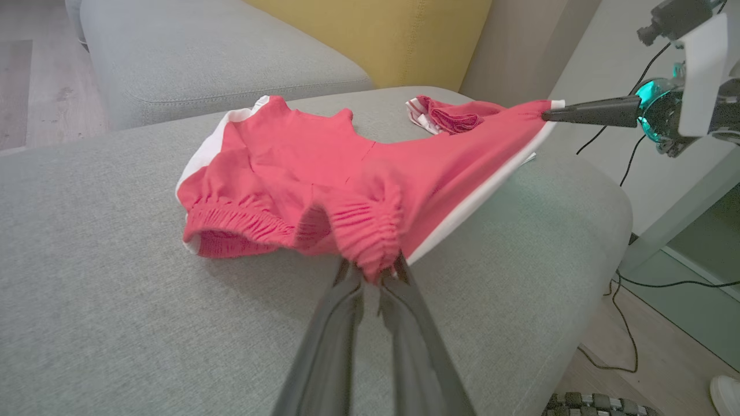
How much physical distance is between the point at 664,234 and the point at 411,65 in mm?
1014

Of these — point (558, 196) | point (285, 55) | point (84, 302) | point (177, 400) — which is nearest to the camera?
point (177, 400)

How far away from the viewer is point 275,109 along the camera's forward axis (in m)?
0.364

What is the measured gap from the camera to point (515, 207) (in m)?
0.344

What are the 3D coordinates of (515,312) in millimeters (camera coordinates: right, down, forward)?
(129, 82, 246)

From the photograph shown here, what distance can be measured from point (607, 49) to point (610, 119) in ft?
2.913

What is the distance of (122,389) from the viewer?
148 mm

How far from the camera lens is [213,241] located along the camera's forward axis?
0.204 meters

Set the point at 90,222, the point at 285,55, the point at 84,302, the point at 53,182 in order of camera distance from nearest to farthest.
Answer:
the point at 84,302
the point at 90,222
the point at 53,182
the point at 285,55

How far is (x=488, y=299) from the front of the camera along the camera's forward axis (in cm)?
24.6

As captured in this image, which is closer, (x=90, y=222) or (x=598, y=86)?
(x=90, y=222)

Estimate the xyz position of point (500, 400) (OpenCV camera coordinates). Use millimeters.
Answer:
(93, 128, 196)

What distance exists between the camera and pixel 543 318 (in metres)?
0.252

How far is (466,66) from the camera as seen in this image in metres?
0.862

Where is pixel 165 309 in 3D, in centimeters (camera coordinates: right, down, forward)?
(-13.2, 5.8, 17.9)

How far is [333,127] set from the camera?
0.351 m

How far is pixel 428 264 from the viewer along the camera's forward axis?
0.819 feet

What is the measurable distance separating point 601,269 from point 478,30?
76.6 centimetres

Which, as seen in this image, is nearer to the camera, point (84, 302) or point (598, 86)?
point (84, 302)

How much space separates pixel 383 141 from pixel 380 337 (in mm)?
260

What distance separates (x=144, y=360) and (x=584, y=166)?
24.96 inches

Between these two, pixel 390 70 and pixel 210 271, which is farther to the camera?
pixel 390 70

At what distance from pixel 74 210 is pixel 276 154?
0.567 ft
